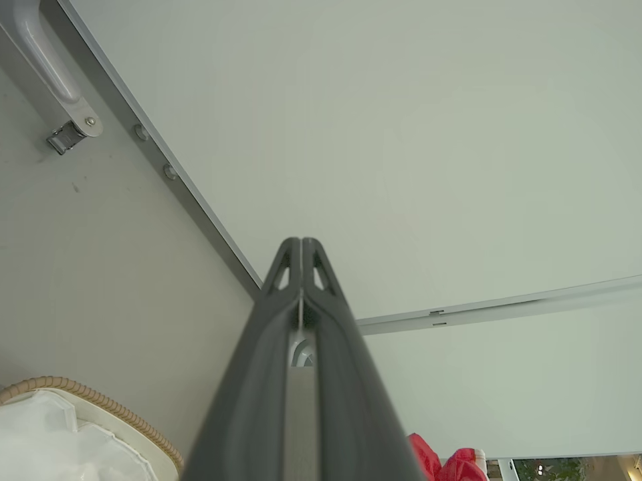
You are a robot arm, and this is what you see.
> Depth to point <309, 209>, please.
70.1 centimeters
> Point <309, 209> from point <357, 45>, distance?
32.2 centimeters
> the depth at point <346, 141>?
59.6 centimeters
